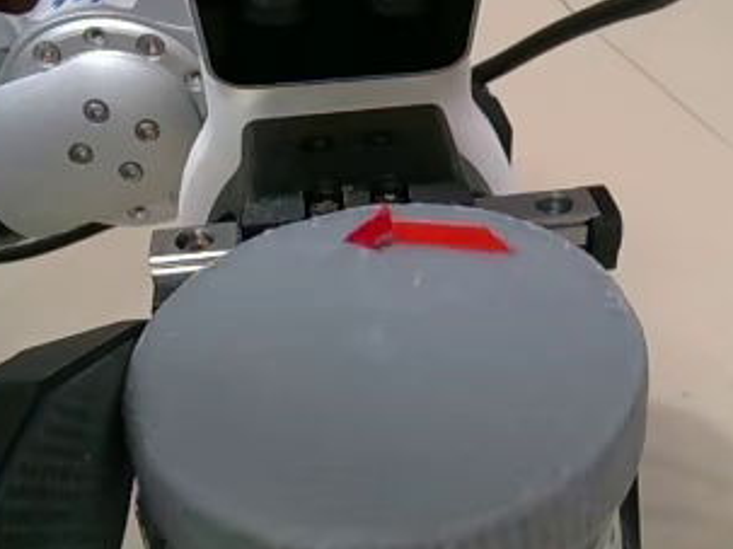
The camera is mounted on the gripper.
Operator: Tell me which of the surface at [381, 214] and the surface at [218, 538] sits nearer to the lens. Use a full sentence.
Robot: Of the surface at [381, 214] and the surface at [218, 538], the camera is closer to the surface at [218, 538].
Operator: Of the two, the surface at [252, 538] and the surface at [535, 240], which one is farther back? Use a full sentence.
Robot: Of the surface at [252, 538] and the surface at [535, 240], the more distant from the viewpoint is the surface at [535, 240].
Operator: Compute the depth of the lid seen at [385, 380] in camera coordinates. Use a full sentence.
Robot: The image puts the lid seen at [385, 380] at a depth of 88 millimeters.
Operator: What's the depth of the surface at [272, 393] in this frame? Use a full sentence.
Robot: From the viewpoint of this photo, the surface at [272, 393] is 88 millimeters away.
